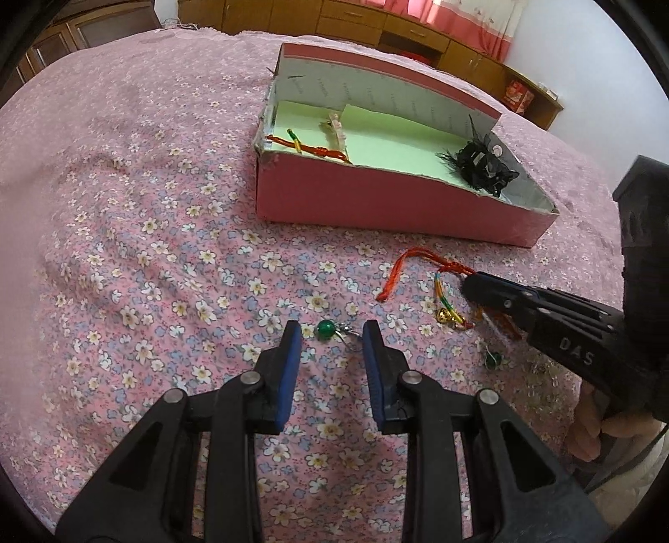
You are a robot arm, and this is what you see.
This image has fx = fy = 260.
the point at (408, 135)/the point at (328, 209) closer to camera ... The point at (328, 209).
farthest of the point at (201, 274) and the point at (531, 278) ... The point at (531, 278).
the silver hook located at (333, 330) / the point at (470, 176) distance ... 224 millimetres.
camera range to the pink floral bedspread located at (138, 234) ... 123 millimetres.
